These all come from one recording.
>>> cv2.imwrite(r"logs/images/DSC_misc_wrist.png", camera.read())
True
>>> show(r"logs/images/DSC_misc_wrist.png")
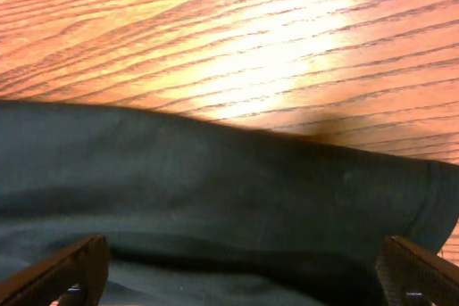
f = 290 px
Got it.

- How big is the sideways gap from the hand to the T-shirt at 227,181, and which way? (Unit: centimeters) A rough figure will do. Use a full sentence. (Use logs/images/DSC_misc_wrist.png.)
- With respect to the gripper tips, the lateral displacement of the T-shirt at 227,181 is 1 cm to the left.
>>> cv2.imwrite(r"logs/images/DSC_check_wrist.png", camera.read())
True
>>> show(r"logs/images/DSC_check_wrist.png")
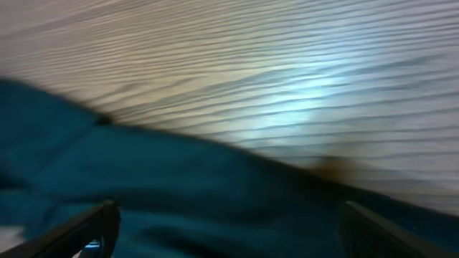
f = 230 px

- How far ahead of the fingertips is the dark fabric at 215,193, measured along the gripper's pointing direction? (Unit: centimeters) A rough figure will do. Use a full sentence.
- The approach-axis offset between the TCP and the dark fabric at 215,193 is 9 cm.
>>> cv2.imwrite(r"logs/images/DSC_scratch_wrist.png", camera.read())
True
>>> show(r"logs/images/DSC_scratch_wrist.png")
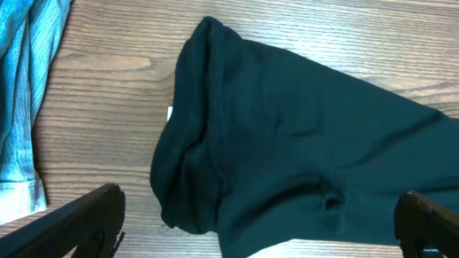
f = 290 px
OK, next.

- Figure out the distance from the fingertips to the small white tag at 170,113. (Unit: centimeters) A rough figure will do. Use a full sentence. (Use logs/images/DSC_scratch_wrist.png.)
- The small white tag at 170,113 sits 25 cm from the gripper's fingertips.
